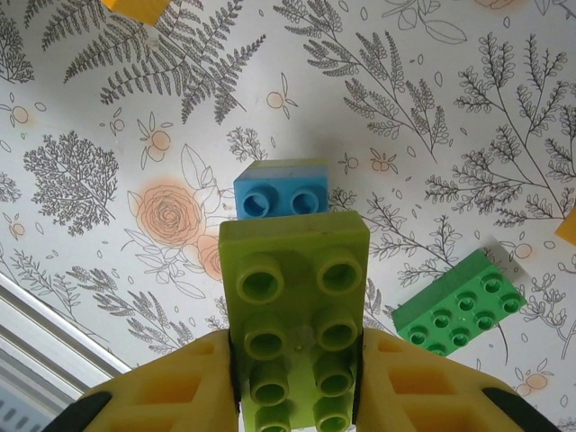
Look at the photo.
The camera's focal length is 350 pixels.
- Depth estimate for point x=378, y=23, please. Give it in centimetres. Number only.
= 16.6
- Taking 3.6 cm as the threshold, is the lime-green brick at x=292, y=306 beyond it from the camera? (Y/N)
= Y
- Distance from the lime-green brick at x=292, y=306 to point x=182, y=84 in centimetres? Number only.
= 14.9
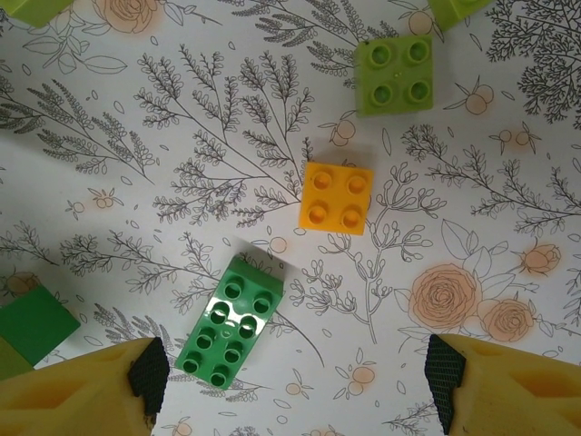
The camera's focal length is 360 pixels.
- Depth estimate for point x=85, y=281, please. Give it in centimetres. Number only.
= 19.7
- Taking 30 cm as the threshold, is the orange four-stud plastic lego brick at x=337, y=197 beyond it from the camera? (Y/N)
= N
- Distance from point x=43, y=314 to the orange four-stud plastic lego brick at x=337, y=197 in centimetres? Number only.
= 16.7
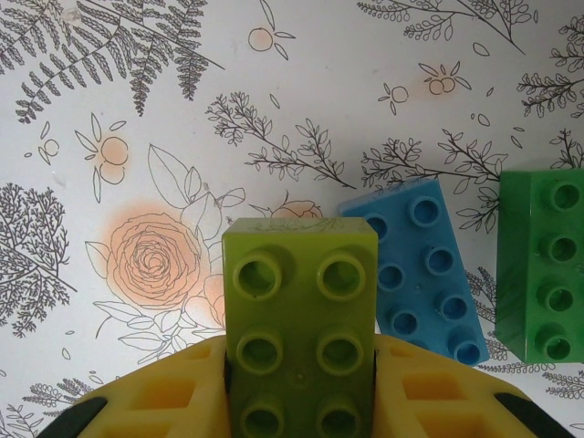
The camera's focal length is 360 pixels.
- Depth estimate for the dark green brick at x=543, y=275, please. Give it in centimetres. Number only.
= 11.2
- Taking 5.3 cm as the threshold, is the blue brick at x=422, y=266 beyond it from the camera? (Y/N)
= Y
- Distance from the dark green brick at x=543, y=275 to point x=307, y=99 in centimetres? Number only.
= 9.6
